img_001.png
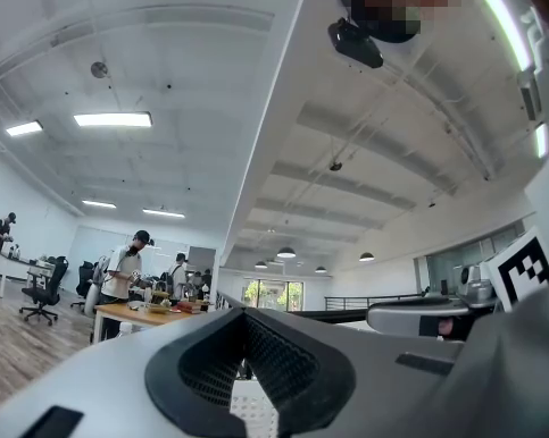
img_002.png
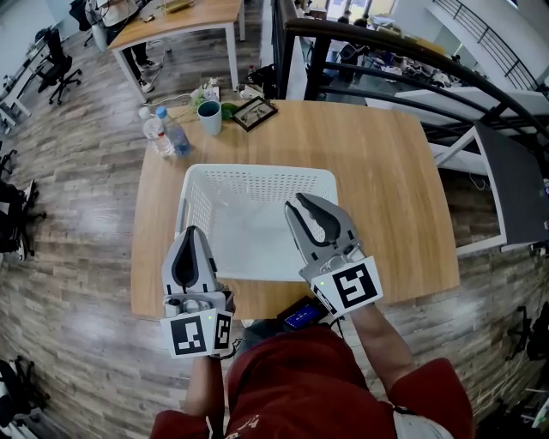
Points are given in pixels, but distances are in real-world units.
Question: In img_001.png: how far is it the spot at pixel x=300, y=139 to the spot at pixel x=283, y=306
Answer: 5.55 metres.

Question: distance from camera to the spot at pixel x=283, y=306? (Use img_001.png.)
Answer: 5.97 metres.

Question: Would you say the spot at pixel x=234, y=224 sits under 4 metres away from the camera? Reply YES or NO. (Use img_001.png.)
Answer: YES.

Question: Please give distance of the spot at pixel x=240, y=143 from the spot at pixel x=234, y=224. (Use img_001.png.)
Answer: 1.55 metres.

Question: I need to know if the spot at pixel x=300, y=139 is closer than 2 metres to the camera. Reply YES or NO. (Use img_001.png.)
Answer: NO.

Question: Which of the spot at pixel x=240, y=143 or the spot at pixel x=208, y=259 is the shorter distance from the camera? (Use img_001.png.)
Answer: The spot at pixel x=240, y=143.

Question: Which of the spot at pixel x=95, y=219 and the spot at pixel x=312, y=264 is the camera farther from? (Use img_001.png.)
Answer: The spot at pixel x=312, y=264.

